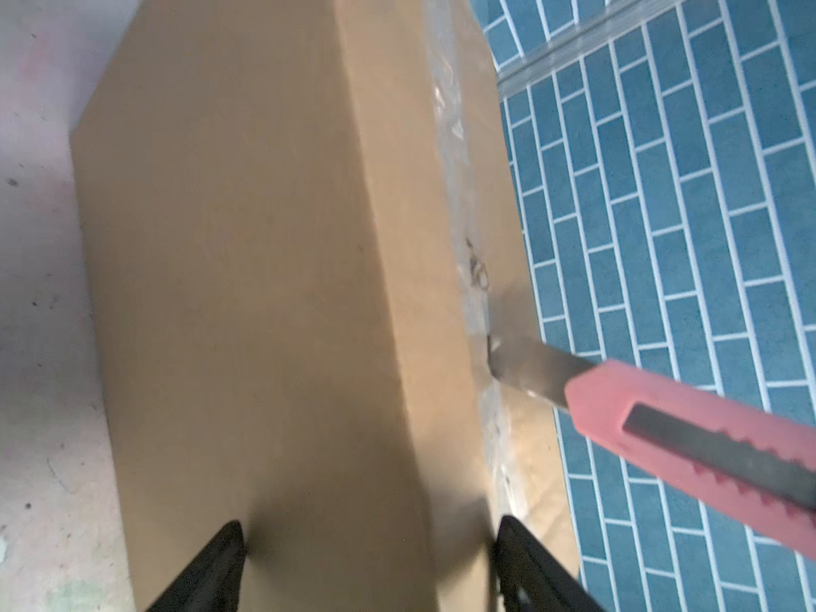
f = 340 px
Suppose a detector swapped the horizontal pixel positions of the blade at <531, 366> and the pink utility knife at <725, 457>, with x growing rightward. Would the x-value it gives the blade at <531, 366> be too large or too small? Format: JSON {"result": "too large"}
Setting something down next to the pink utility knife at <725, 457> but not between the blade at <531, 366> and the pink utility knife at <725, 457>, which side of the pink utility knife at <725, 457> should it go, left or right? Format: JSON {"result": "right"}
